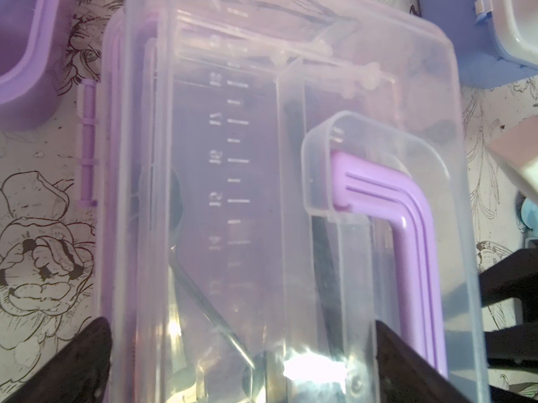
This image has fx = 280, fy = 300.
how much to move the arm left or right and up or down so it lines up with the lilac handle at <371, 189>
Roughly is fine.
That's 5 cm right and 4 cm up.
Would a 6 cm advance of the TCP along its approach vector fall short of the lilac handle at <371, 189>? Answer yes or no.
No
